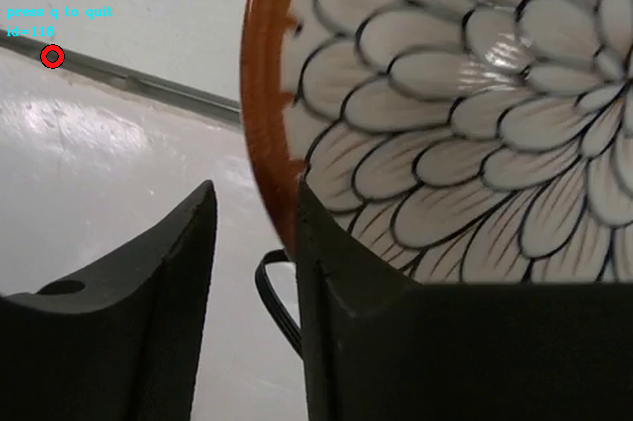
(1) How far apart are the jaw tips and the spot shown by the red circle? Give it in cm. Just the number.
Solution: 18.7
